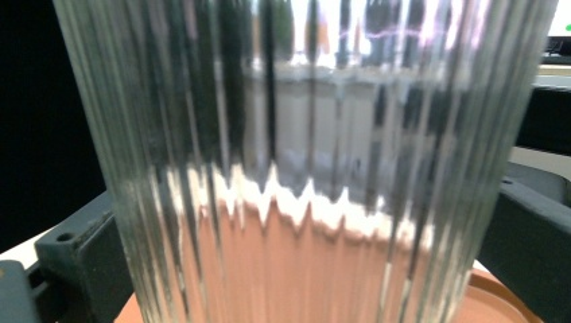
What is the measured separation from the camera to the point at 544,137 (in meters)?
0.698

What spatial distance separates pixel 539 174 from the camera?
96.1cm

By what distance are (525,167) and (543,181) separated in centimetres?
9.4

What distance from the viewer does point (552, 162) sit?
1.097m

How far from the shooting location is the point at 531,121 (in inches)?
27.11

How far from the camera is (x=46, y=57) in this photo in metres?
1.033

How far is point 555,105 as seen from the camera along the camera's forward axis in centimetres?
63.1

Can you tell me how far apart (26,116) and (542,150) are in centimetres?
155.3

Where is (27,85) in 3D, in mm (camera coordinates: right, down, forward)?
(-877, -258, 990)

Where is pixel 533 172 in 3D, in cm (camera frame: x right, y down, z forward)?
(82.9, 3.9, 96.7)

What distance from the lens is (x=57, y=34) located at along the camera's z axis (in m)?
1.055

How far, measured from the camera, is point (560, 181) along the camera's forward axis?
0.921 metres

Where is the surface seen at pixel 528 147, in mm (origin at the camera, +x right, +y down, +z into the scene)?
(623, -35, 743)

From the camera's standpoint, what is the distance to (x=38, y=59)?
1.013 m
